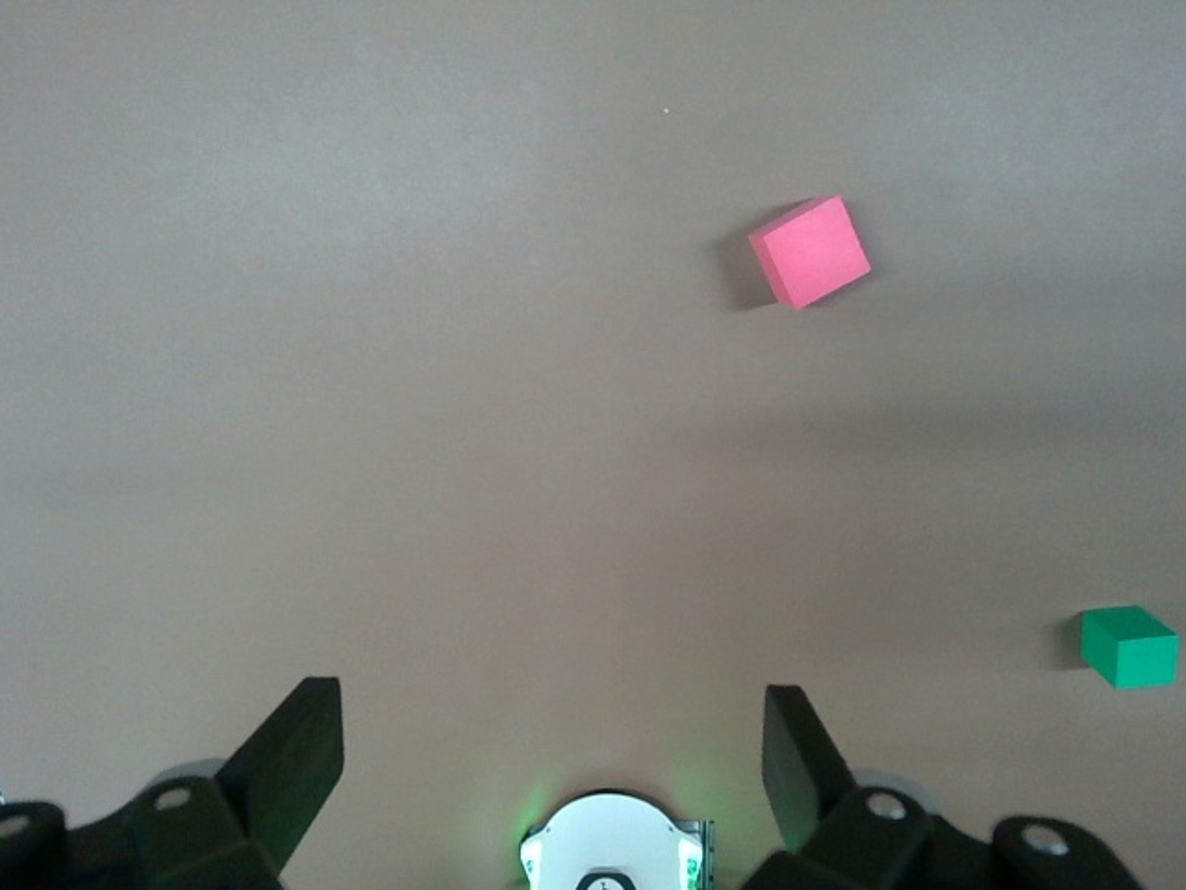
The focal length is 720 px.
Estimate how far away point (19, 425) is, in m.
0.628
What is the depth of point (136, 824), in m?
0.099
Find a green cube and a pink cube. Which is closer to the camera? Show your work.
Green cube: pixel (1129, 646), depth ≈ 61.0 cm
Pink cube: pixel (810, 251), depth ≈ 50.7 cm
Compare the depths: 50.7 < 61.0
Closer to the camera: pink cube
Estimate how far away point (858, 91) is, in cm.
52.8
